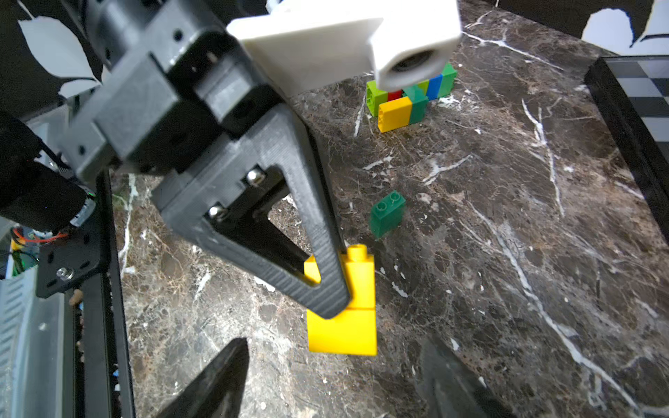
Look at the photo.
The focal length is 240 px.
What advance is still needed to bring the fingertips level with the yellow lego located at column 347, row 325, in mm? 12 millimeters
